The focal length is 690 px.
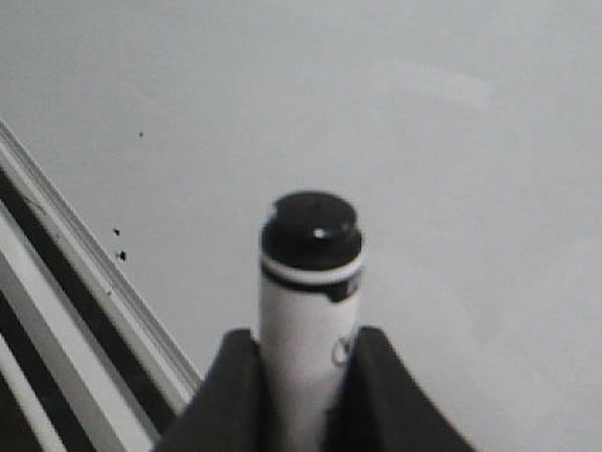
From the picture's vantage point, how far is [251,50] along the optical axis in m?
0.265

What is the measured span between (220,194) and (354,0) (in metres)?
0.094

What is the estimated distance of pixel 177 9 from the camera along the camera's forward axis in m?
0.293

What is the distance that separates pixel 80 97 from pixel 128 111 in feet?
0.138

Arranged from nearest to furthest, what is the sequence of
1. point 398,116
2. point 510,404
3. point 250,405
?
point 250,405
point 510,404
point 398,116

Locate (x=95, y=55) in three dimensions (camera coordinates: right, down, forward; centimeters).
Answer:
(-9.9, -8.2, 33.4)

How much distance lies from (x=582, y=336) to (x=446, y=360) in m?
0.042

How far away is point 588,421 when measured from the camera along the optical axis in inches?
7.29

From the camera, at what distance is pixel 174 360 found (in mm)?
298

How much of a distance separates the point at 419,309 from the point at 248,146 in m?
0.094

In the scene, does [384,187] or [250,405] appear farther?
[384,187]

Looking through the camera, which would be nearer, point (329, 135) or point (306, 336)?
point (306, 336)

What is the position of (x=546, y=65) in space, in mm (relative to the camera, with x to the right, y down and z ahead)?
(68, -44, 190)

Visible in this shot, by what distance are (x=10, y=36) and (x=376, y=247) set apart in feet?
0.892

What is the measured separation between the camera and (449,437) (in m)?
0.081

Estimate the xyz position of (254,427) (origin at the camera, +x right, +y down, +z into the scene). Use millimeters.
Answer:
(-6, 25, 89)

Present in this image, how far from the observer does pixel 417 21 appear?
0.710 feet

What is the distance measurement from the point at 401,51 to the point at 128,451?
211 millimetres

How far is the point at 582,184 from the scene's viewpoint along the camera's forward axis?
0.604ft

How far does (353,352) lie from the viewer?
102 mm

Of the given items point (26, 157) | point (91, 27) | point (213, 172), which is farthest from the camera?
point (26, 157)

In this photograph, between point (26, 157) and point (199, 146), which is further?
point (26, 157)

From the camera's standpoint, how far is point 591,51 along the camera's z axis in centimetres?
18.2
